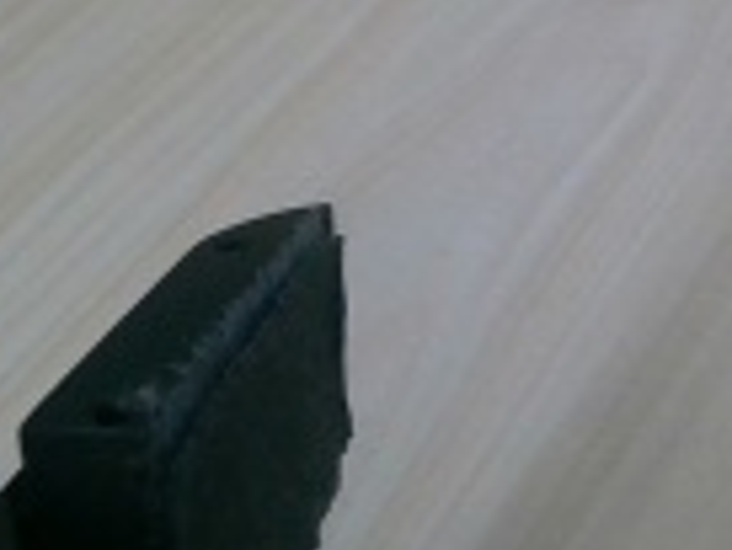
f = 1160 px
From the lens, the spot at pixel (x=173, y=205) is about 25.1 centimeters away.
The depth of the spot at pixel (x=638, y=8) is 25.6 centimeters.
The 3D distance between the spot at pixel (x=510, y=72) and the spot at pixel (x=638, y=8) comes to 3.4 centimeters.
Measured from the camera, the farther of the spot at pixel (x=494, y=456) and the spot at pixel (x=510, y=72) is the spot at pixel (x=510, y=72).
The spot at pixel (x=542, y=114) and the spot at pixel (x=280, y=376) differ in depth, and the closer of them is the spot at pixel (x=280, y=376).
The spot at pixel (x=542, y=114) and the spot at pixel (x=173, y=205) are 7.8 centimeters apart.
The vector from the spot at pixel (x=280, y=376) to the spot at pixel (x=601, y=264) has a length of 15.3 centimeters.
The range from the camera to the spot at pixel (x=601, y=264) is 23.1 centimeters.
